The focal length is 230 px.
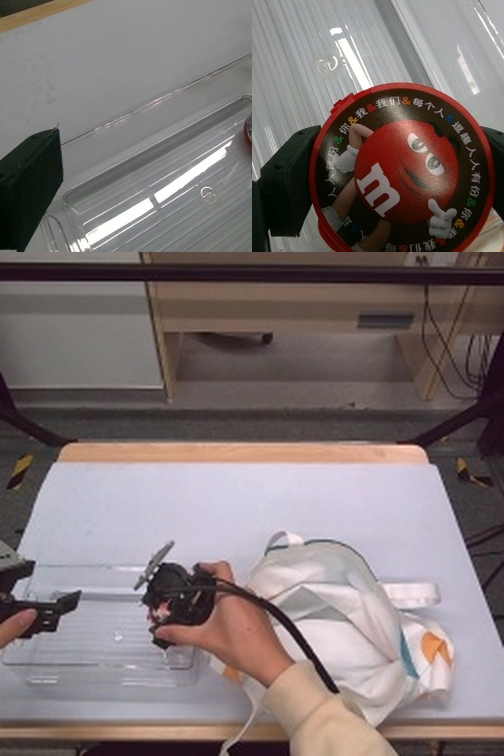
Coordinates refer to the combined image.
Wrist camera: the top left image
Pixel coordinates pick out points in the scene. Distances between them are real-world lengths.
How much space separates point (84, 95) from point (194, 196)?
0.180 meters

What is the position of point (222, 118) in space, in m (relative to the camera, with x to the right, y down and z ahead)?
(0.113, -0.009, 0.263)

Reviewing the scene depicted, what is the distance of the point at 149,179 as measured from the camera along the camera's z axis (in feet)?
0.754

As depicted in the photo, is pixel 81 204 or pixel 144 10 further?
pixel 144 10

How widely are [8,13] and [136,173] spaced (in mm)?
1618

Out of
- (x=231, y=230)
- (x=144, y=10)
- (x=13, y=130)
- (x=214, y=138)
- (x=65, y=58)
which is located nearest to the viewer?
(x=231, y=230)

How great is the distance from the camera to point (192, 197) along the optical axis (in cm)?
21.7

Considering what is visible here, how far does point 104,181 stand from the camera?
0.233 m

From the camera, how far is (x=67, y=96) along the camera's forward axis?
0.974ft

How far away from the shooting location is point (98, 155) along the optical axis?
248 millimetres

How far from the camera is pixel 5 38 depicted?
1.210ft

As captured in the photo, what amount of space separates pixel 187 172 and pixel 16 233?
190 mm

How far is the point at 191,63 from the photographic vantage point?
0.315m

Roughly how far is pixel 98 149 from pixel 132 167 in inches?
1.73

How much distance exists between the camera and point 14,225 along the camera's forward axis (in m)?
0.066

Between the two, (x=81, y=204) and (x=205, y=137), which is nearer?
(x=81, y=204)

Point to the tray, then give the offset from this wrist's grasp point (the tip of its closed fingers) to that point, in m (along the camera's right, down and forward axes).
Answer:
(163, 158), offset (0.026, 0.026, 0.128)

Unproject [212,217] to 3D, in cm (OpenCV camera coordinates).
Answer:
(8.0, 8.5, 20.6)
